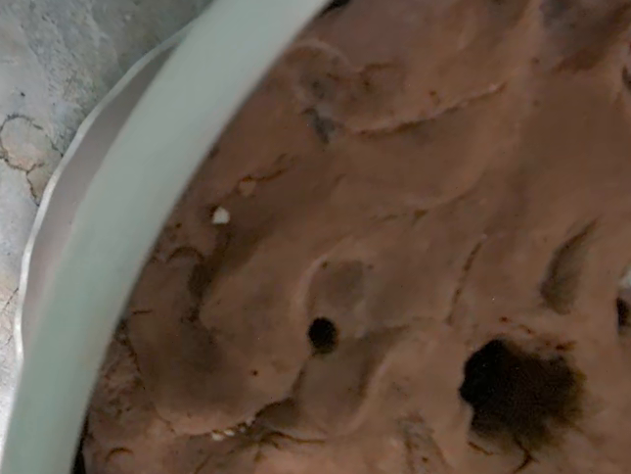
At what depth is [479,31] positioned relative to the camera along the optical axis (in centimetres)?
13.1

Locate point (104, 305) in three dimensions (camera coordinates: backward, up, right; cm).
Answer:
(-5.8, -0.6, -1.9)

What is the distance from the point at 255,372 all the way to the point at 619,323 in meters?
0.068

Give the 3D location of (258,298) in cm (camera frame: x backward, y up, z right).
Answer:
(-12.7, -1.1, -1.1)

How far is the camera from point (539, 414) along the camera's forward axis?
14.9 centimetres

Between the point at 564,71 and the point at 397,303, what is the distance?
0.151 feet

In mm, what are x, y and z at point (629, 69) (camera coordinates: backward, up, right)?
(-137, 26, 49)

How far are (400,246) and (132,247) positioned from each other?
0.265ft

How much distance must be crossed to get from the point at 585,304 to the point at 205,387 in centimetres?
7.1

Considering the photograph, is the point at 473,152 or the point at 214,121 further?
the point at 473,152

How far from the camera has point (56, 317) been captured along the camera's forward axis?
0.187ft

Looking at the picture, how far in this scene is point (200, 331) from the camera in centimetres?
12.7

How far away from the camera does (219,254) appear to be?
12.7 cm

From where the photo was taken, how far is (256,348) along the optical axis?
0.128 m

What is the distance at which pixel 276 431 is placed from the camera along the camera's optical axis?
0.132 metres

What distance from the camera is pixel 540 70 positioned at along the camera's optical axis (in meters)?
0.135

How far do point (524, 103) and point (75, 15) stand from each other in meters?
0.149

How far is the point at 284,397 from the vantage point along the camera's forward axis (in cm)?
13.2

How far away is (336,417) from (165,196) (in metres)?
0.086
